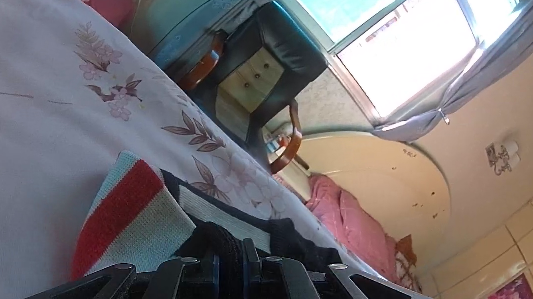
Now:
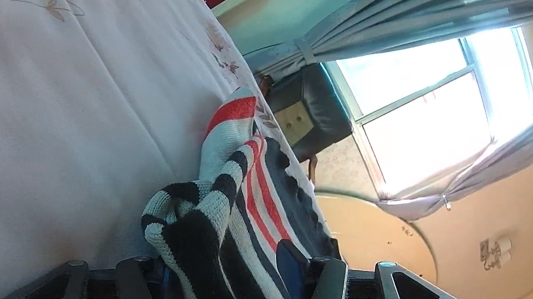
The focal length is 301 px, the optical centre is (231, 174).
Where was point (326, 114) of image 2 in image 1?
[295, 53]
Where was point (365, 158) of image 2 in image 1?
[348, 88]
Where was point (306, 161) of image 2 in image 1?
[286, 108]
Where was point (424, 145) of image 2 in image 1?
[407, 61]
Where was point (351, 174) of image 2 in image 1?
[337, 108]
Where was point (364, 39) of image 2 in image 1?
out of view
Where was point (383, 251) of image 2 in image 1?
[389, 178]
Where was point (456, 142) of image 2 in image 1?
[440, 52]
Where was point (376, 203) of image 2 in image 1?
[371, 131]
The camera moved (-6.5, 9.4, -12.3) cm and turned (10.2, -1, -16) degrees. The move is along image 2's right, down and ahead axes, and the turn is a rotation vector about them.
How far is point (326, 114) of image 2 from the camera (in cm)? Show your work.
Same point in image 1: (295, 53)
Lens distortion: too large to triangulate
Estimated depth ≈ 149.5 cm
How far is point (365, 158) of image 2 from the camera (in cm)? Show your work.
Same point in image 1: (348, 88)
Lens distortion: too large to triangulate
Estimated depth ≈ 168.9 cm
